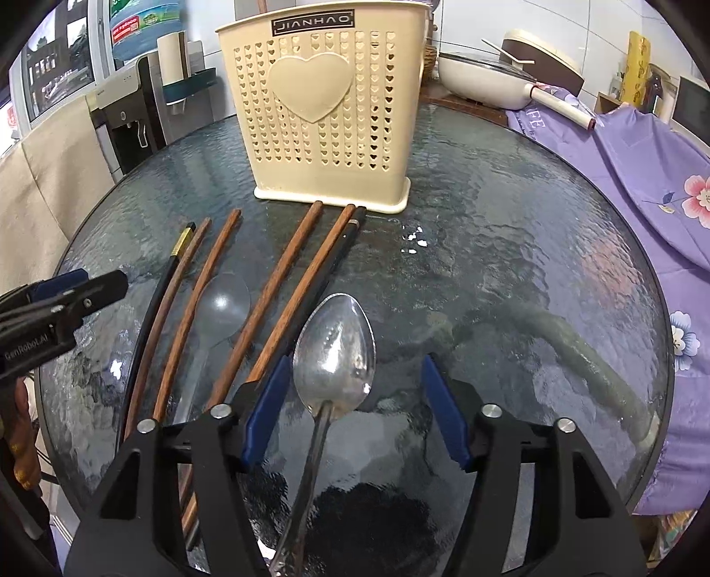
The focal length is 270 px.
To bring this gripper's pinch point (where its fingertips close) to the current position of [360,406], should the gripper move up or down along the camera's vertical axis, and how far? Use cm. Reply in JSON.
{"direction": "down", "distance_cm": 1.8}

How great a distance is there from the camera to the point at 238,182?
249 millimetres

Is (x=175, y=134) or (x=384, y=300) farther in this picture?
(x=175, y=134)

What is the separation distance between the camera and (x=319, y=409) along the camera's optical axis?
0.108 metres

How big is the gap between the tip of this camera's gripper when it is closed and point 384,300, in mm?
41

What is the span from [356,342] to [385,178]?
0.125 metres

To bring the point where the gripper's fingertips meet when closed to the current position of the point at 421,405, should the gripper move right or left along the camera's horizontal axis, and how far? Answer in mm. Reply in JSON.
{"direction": "right", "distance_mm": 30}

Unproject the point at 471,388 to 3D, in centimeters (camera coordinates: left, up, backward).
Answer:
(-4.1, -3.6, -8.5)

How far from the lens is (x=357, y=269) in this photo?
17.0 cm

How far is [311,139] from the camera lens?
0.171 meters

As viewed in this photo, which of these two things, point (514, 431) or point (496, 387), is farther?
point (496, 387)

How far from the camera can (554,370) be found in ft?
0.397

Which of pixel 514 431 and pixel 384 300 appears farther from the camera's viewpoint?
pixel 384 300

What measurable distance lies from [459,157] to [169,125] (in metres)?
0.843

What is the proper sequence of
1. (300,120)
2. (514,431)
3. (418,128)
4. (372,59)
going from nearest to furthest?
(514,431) → (372,59) → (300,120) → (418,128)

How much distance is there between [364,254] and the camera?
0.178 metres

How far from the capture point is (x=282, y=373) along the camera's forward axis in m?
0.101

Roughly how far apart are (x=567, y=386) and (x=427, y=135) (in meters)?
0.352

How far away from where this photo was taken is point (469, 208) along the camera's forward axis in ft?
0.707

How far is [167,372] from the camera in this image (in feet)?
0.381

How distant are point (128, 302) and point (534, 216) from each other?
0.357 metres

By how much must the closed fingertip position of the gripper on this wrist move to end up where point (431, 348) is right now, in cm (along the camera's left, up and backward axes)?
(-3.8, 0.4, -0.6)

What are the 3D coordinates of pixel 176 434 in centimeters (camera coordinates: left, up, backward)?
(5.7, -4.7, -6.4)

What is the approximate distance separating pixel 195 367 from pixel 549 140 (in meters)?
0.764

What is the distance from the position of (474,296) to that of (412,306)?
41mm

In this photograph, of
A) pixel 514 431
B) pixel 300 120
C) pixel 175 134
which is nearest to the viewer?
pixel 514 431

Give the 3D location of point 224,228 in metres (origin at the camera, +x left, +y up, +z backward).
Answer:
(0.099, 0.044, -0.188)
